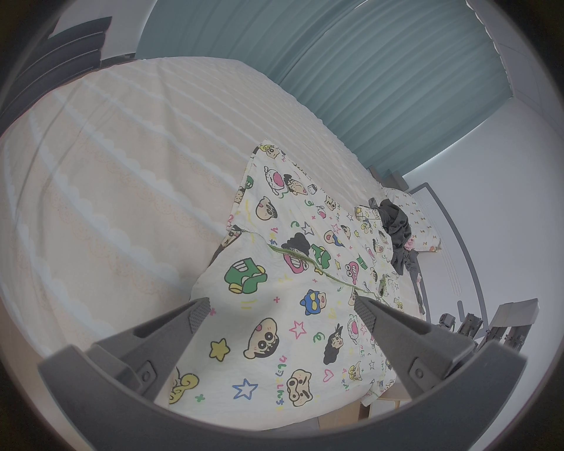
Q1. how far away is the point at (x=357, y=239) from the camera in this shot
[inches]
A1. 15.3

Q2. how far away is the point at (x=169, y=174) from the camera in this shot
[inches]
A2. 6.3

Q3. how far away is the point at (x=385, y=182) from the camera in this shot
[inches]
A3. 61.8

